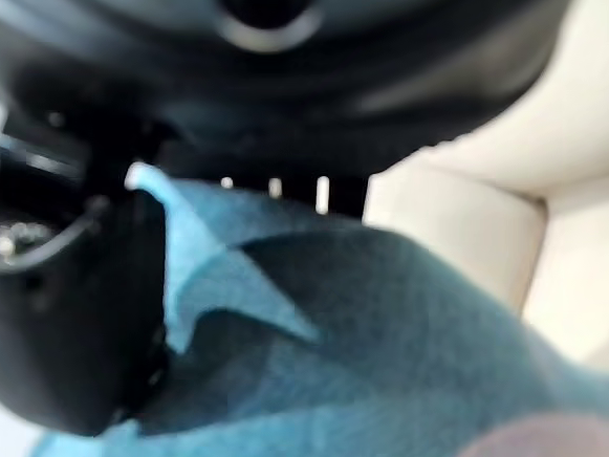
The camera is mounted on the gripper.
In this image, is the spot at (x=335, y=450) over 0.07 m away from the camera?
Yes.
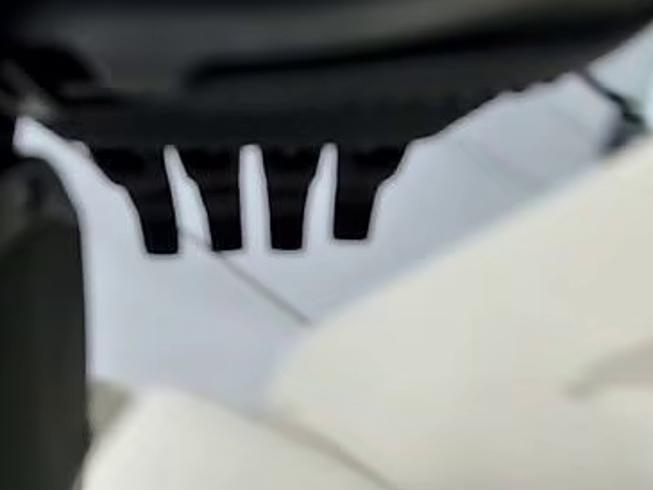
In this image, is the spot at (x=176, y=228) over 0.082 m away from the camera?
Yes.
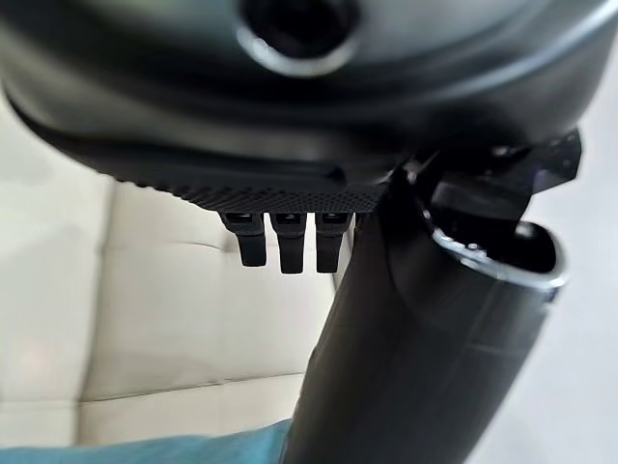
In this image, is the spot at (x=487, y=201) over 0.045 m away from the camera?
Yes.
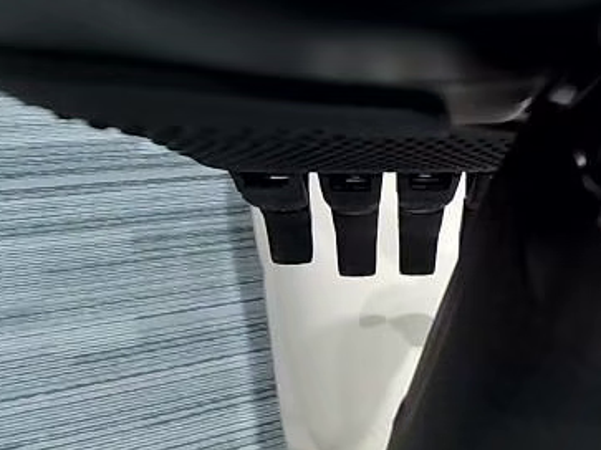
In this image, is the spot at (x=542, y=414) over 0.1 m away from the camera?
No.
